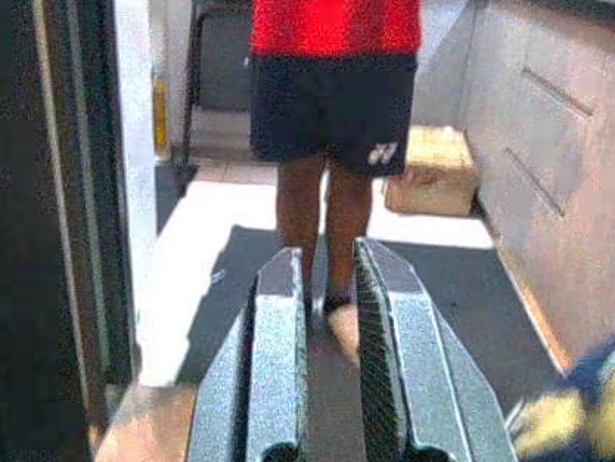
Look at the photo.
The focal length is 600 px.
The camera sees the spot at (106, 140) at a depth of 100.3 centimeters.
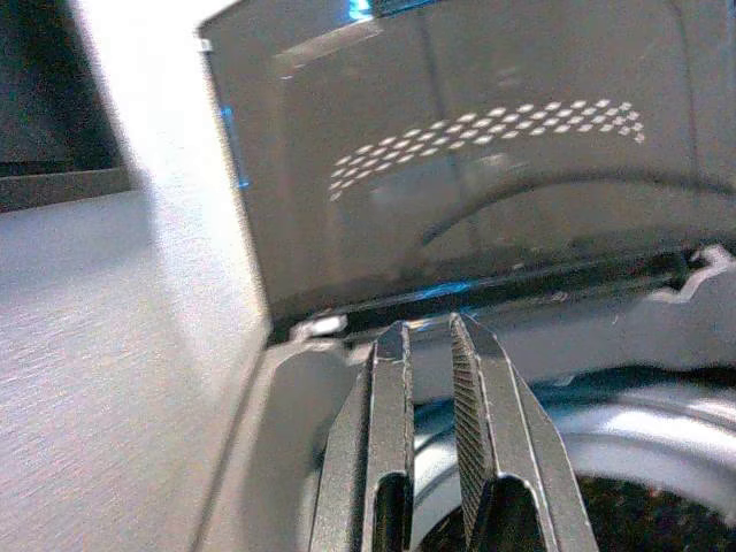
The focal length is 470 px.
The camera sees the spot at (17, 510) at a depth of 35.6 centimeters.
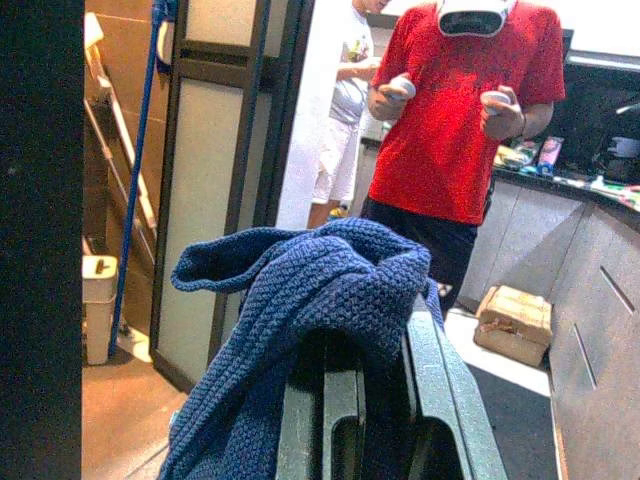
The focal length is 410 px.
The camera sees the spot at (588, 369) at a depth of 120.9 centimeters.
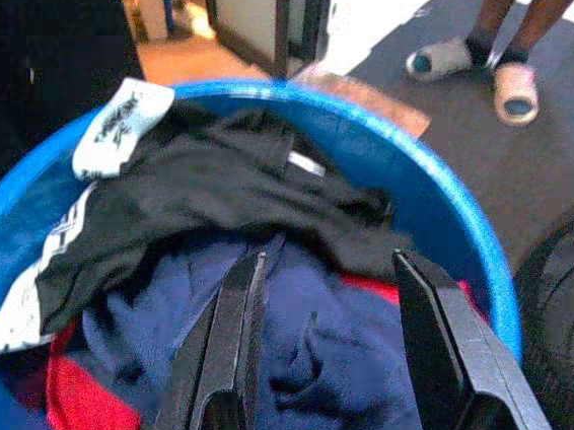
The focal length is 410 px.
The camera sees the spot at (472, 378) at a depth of 6.9 centimeters.
